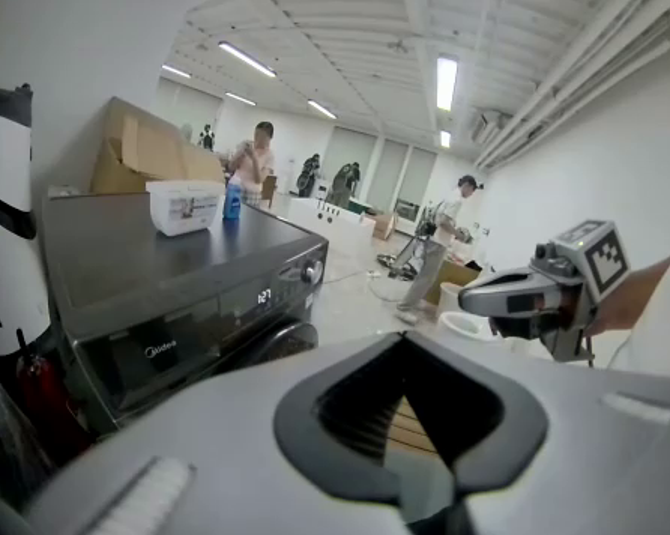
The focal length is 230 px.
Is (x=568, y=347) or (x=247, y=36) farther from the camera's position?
(x=247, y=36)

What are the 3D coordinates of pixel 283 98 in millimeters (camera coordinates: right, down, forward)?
(-1371, -3692, 4344)

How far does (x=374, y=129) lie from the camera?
427.7cm

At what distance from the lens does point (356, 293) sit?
109.86 inches

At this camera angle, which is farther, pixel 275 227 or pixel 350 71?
pixel 350 71

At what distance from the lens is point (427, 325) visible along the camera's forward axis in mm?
2441

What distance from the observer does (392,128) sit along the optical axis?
4111mm

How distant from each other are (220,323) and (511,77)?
293.2cm

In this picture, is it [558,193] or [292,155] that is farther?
[292,155]

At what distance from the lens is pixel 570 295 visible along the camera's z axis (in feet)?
0.471

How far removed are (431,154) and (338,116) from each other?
225.1cm

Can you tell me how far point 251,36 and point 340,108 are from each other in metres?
2.441

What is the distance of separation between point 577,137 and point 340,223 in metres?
3.350

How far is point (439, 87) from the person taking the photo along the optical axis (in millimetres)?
1737

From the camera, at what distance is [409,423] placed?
118.1cm

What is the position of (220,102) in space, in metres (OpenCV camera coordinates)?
(-2.955, -3.664, 4.469)

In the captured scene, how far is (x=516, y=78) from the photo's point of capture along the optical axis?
1.309m

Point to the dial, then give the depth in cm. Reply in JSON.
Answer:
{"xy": [313, 272], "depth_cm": 58.0}
